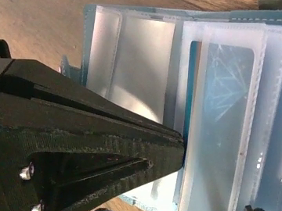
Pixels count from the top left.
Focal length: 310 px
The camera is separated from point (13,103) by 11.4 centimetres.
From where the picture was taken, point (112,174) is about 13.8 centimetres away.
Relative to the camera, point (249,145) sits at a depth of 8.8 centimetres.
Point (258,61) lies at a distance from point (249,145) of about 2.5 centimetres.
In this photo, of point (172,197) and point (258,61), the more distant one is point (172,197).
From where the picture was taken, point (28,30) is about 30.5 centimetres away.
In this image, the depth of point (67,96) is roughly 12.8 centimetres.
Measured in 3D, the distance from point (172,197) to point (28,30) is 23.3 centimetres.
